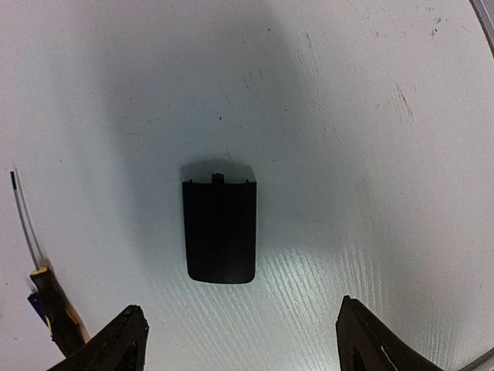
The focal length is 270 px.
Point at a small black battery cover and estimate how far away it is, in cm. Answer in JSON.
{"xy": [218, 208], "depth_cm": 13.5}
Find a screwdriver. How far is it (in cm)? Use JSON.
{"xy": [62, 321], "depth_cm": 15.0}
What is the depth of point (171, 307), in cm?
15.4
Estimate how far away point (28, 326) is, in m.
0.18
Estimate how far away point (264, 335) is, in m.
0.15
